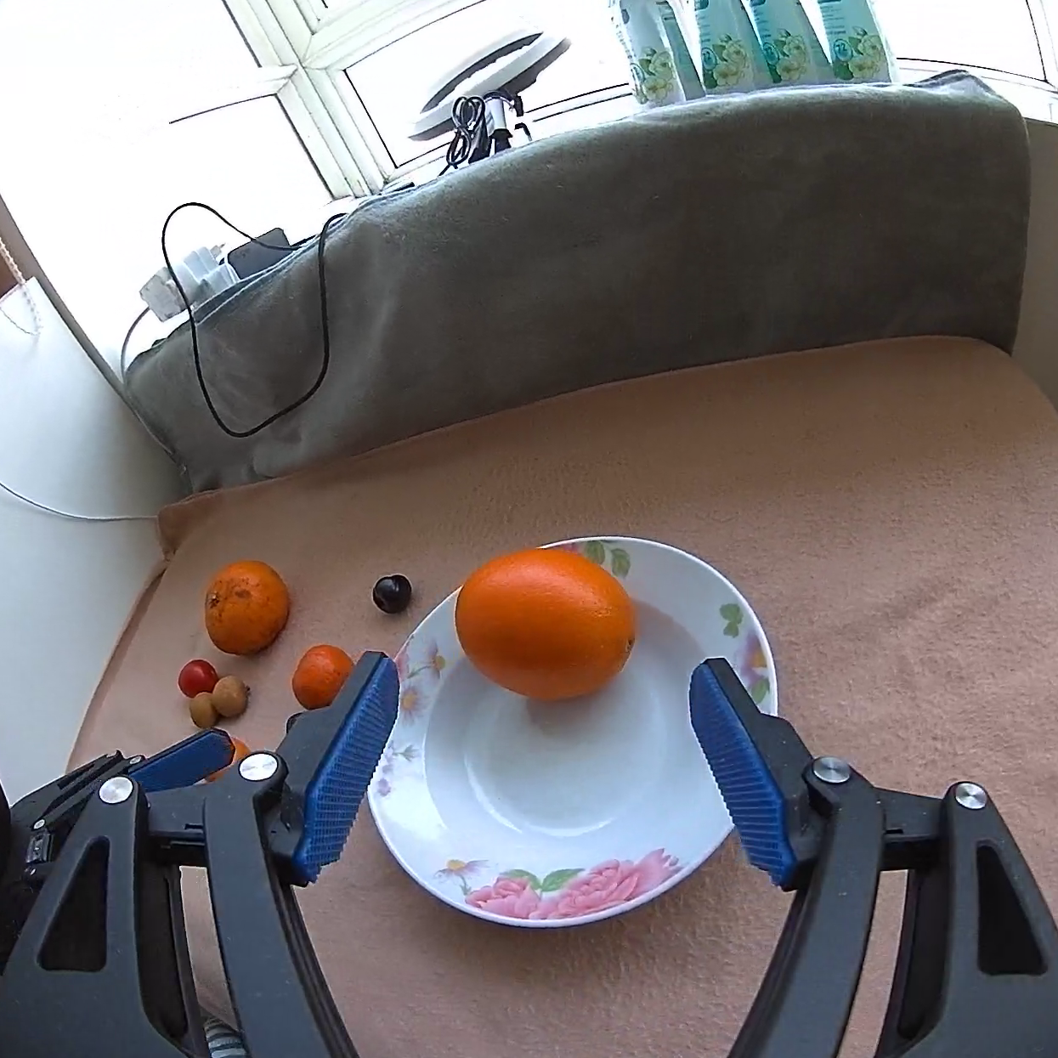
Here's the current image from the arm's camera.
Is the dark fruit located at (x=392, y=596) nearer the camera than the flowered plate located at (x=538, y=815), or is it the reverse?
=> The flowered plate
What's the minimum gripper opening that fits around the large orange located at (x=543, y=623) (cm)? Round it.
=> Roughly 7 cm
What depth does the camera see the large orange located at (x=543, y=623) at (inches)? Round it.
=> Roughly 8 in
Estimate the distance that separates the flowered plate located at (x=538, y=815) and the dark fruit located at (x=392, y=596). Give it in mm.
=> Roughly 164 mm
